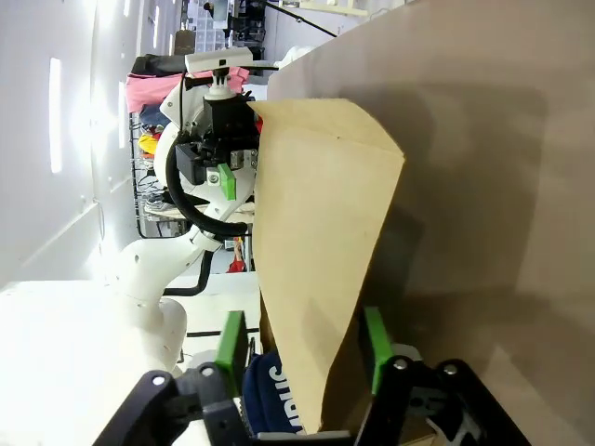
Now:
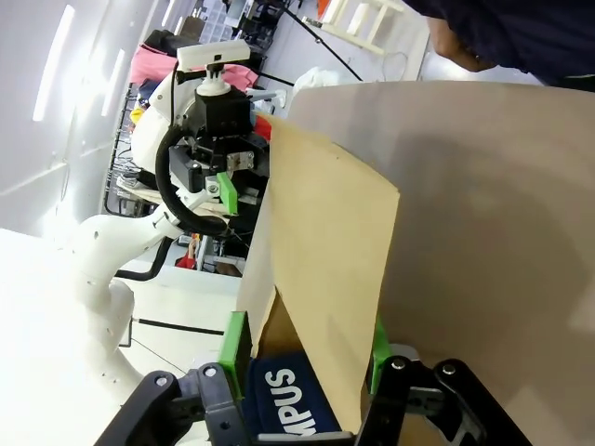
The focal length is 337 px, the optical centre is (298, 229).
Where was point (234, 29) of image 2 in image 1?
[225, 30]
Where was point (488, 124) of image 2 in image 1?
[403, 56]
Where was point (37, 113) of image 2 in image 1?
[55, 164]
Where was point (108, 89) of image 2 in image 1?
[119, 123]
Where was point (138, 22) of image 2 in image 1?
[128, 52]
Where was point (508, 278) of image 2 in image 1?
[454, 232]
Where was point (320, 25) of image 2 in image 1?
[297, 4]
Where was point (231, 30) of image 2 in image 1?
[222, 32]
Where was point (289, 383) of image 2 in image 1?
hidden
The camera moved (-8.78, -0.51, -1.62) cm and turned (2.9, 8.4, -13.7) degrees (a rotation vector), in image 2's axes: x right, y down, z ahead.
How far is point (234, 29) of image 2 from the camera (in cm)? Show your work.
Same point in image 1: (225, 30)
Lens distortion: too large to triangulate
Depth by eye ≈ 623.4 cm
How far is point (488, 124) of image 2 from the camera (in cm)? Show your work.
Same point in image 1: (403, 56)
Lens distortion: too large to triangulate
Depth by eye ≈ 23.4 cm
